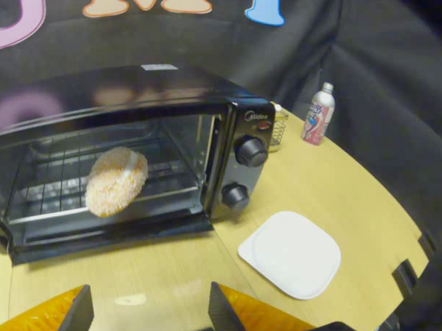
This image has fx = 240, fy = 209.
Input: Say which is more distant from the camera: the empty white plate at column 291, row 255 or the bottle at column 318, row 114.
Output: the bottle
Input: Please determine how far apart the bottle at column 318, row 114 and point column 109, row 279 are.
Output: 594 millimeters
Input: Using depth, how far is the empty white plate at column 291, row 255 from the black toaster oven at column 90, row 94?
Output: 330 millimeters
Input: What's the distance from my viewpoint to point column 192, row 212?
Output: 299 millimeters
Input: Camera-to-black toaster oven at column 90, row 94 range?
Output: 201 millimeters
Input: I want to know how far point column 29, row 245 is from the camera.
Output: 197 millimeters
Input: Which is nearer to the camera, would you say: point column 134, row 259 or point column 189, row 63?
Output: point column 134, row 259
